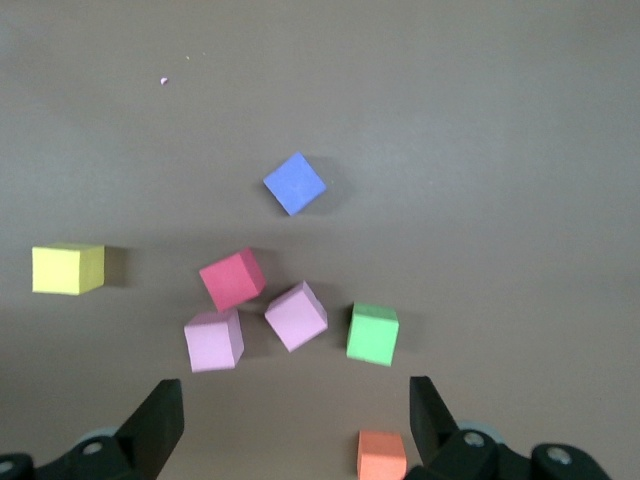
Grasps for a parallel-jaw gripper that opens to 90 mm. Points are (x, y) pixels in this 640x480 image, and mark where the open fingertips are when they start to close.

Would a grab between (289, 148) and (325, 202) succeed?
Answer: Yes

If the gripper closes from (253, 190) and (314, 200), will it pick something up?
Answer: No

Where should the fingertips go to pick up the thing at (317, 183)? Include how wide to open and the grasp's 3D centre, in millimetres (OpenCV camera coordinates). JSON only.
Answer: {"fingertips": [[273, 203], [320, 165]], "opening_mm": 79, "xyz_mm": [-34, -76, 514]}

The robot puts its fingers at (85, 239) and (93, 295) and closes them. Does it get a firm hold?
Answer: Yes

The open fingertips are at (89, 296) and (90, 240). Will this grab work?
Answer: Yes

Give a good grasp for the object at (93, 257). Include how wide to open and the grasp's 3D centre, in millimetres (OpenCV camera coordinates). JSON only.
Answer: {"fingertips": [[62, 295], [80, 237]], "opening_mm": 88, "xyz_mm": [-350, 35, 534]}

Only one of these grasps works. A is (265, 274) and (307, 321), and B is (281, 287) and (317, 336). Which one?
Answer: B

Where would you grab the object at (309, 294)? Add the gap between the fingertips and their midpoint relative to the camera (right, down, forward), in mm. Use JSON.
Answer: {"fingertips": [[279, 288], [312, 340]], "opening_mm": 87, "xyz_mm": [-36, 101, 537]}

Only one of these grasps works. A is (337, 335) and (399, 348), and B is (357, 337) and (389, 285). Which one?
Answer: A

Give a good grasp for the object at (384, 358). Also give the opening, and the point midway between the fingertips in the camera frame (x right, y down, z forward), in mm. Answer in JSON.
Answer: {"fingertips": [[342, 326], [398, 336]], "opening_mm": 81, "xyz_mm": [67, 125, 541]}

